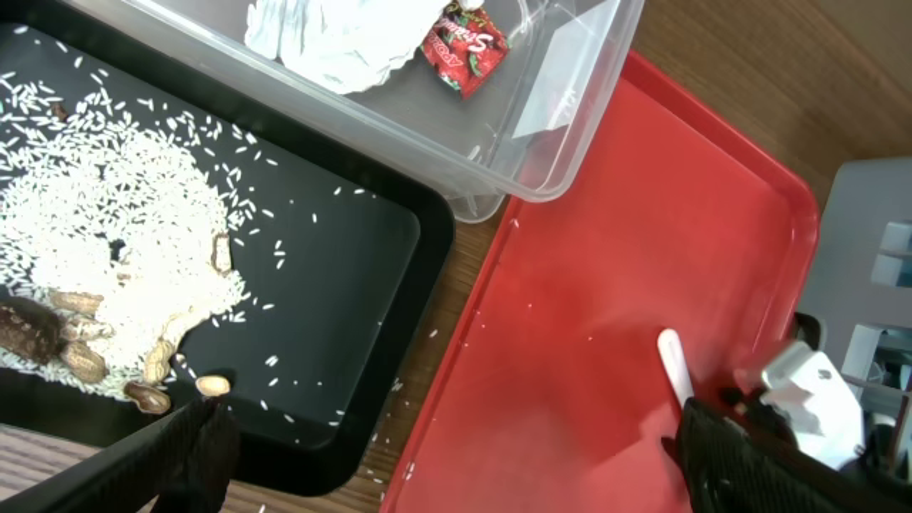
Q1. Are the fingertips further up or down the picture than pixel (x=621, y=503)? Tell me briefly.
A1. The fingertips are further up in the picture.

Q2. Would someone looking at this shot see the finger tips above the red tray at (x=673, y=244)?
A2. No.

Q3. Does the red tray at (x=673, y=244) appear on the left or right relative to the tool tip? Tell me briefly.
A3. The red tray at (x=673, y=244)? right.

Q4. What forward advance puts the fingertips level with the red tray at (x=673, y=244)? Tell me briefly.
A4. About 27.9 cm, forward only.

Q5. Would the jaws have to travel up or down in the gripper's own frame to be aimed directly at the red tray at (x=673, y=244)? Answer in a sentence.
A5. Go down.

